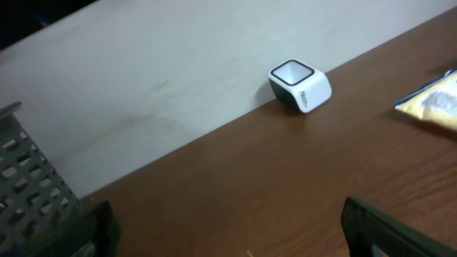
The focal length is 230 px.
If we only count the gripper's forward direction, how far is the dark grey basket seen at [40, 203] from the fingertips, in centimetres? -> 17.5
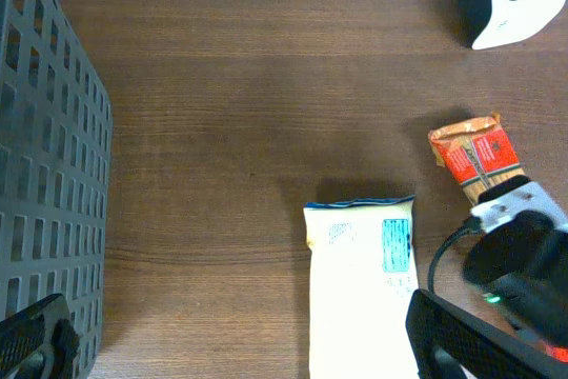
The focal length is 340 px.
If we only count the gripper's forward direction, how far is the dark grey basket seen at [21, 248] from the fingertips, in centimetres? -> 10.6
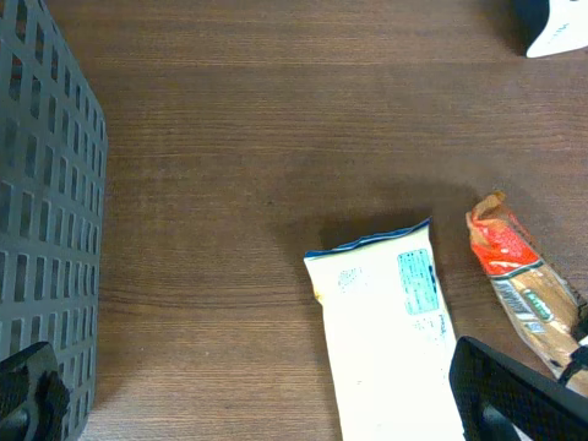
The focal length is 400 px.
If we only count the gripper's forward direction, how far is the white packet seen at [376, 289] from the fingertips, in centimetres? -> 24.3
